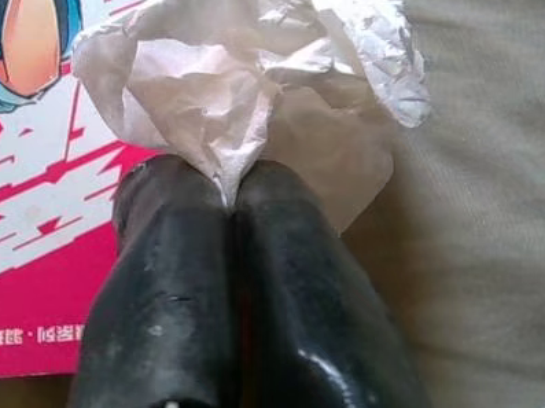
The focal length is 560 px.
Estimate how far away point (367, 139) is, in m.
0.12
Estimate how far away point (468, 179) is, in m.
0.14
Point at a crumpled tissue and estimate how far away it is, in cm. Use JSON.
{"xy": [261, 61], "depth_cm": 10.2}
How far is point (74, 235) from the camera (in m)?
0.12
